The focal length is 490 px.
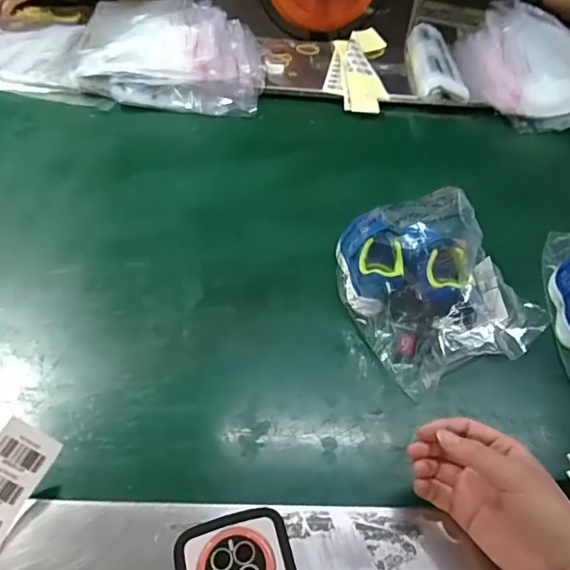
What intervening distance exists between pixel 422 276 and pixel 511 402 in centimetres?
17.0

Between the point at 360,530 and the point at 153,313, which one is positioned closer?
the point at 360,530

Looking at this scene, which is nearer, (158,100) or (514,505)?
(514,505)

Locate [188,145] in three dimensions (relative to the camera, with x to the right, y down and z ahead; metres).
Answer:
(-0.157, -0.228, 0.806)

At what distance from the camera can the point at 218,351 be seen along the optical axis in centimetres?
52.7

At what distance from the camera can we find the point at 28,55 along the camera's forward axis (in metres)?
0.958

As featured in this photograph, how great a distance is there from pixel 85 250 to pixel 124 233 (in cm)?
5.4

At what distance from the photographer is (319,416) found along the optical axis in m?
0.483

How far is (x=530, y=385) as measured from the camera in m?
0.525

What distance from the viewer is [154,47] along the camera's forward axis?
2.915 ft

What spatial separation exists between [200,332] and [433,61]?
0.789m

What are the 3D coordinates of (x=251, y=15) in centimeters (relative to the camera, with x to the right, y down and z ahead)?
(-8.4, -67.2, 123.3)

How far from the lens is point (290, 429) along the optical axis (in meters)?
0.472

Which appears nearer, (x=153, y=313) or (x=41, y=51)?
(x=153, y=313)

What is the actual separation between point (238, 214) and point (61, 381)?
321 mm

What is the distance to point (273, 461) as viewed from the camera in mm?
449

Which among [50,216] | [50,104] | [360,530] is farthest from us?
[50,104]

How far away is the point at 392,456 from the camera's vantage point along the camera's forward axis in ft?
1.505

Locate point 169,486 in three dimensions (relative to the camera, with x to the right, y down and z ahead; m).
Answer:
(-0.100, 0.173, 0.425)

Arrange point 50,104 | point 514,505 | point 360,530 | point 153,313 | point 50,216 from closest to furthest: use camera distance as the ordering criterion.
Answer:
point 514,505, point 360,530, point 153,313, point 50,216, point 50,104

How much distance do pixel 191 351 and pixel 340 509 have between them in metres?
0.219

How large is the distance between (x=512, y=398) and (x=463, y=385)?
5.0 centimetres

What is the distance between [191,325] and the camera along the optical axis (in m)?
0.547
